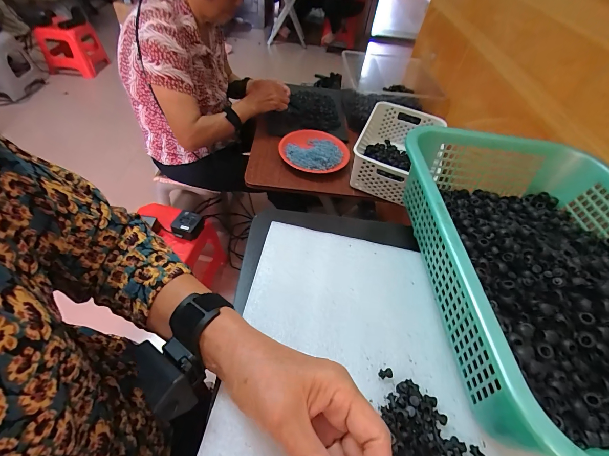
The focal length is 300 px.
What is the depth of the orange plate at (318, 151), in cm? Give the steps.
Edges: (278, 145), (350, 158)
Physical span: about 20.3 cm
Span in pixels = sqrt((350 - 278)^2 + (158 - 145)^2) = 73 px
Distance from the camera = focal length * physical span / span in pixels = 300 * 20.3 / 73 = 83.4 cm
